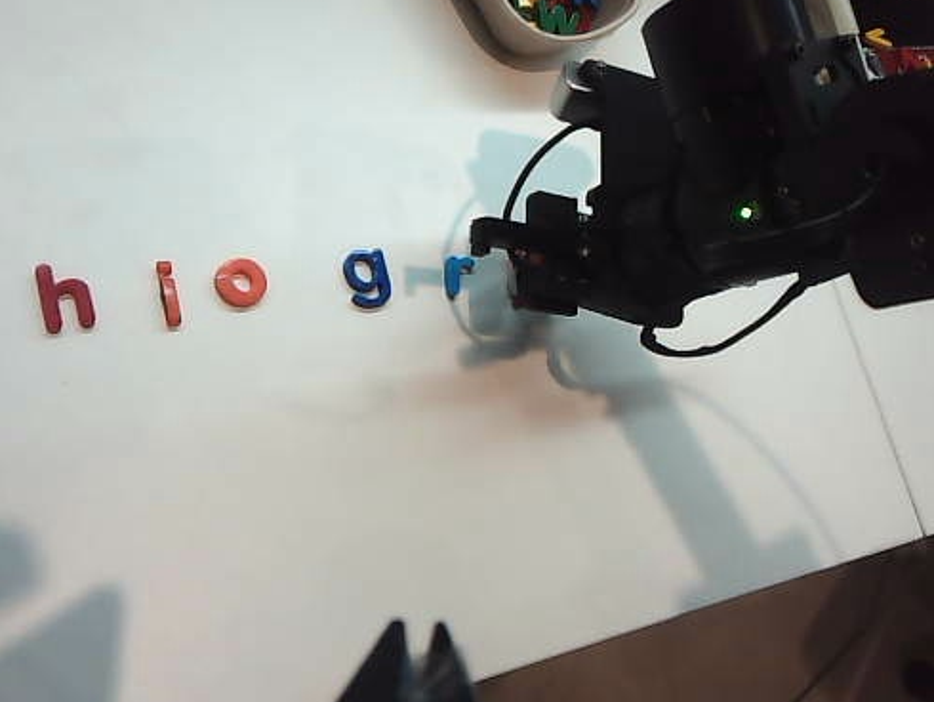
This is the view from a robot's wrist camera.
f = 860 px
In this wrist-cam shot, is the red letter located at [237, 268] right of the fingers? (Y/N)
N
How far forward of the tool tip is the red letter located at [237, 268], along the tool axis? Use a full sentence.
Along the tool axis, the red letter located at [237, 268] sits beyond the tool tip by 32.3 cm.
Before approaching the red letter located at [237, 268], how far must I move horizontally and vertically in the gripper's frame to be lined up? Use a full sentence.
In the end effector's frame, pointing the fingers straight at the red letter located at [237, 268] calls for a shift of 12.6 cm to the left and 11.3 cm down.
